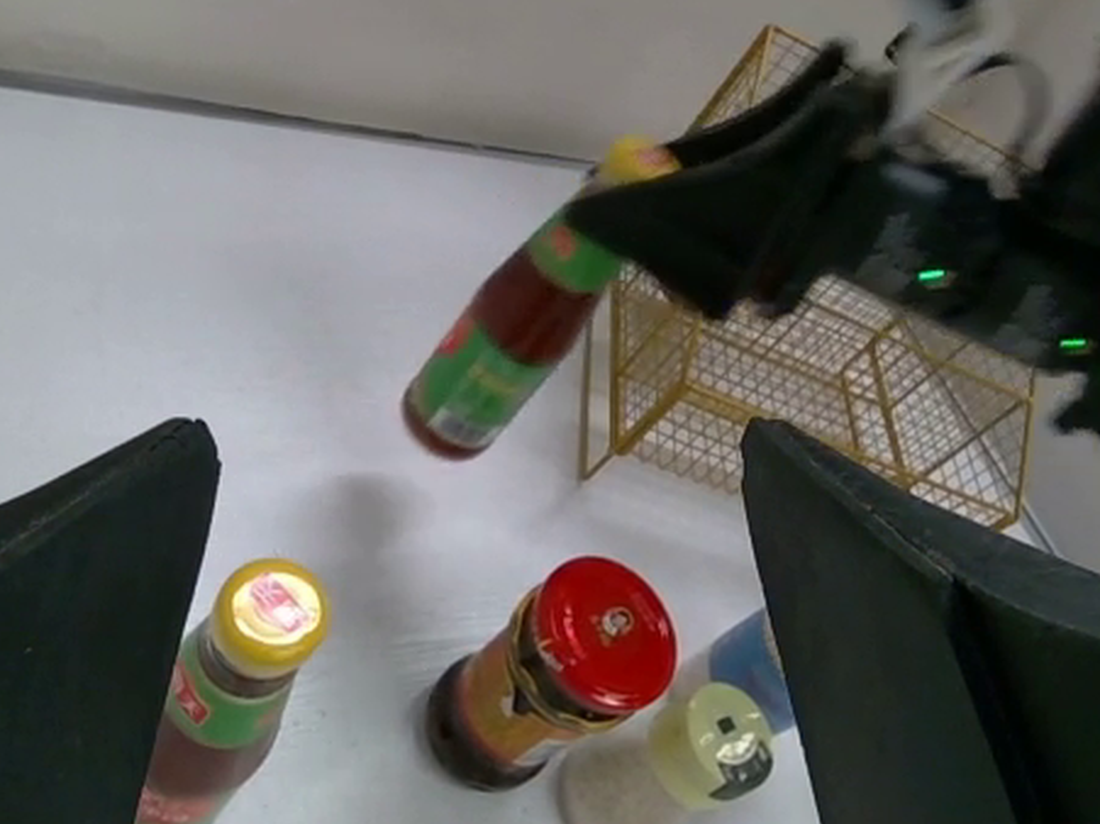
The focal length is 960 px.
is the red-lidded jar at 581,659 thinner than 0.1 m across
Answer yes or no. yes
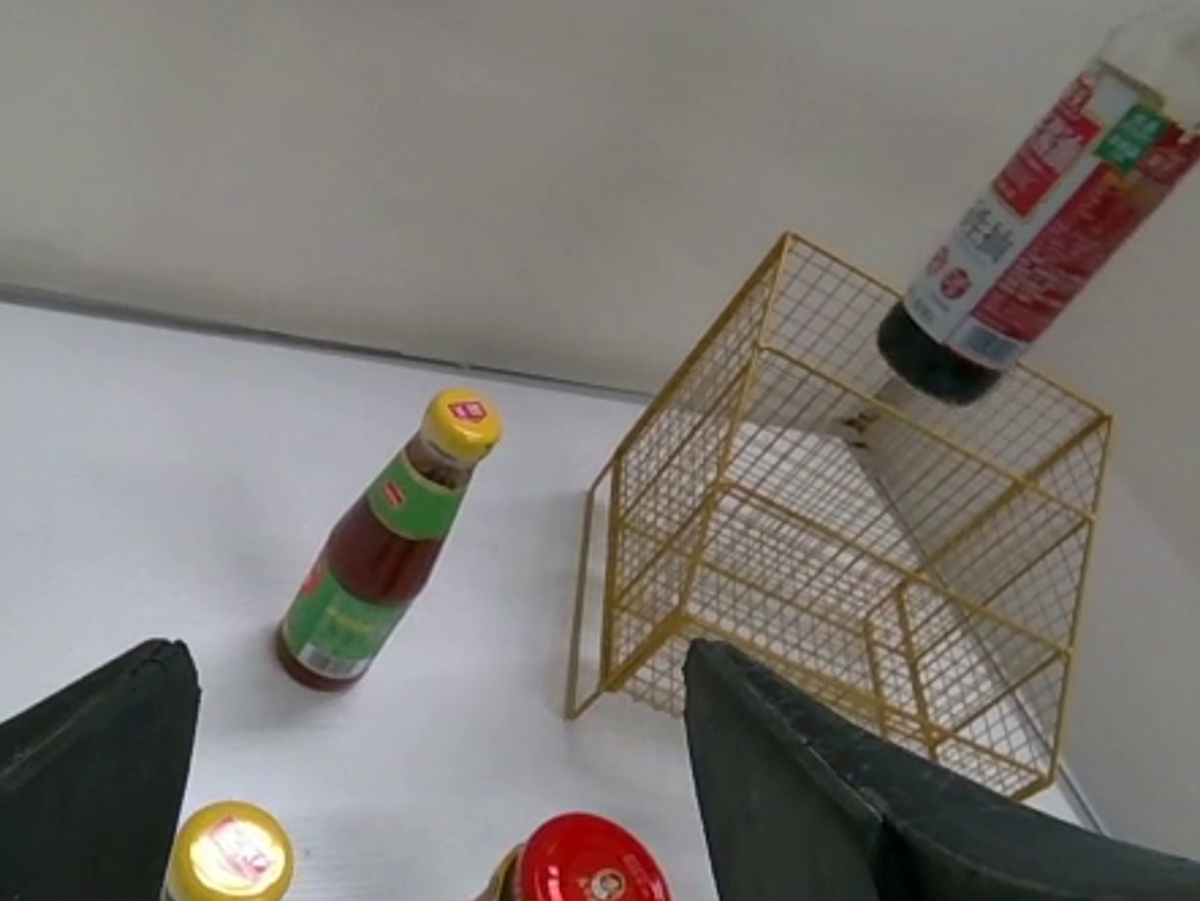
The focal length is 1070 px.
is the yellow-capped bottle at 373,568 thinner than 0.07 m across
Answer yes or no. yes
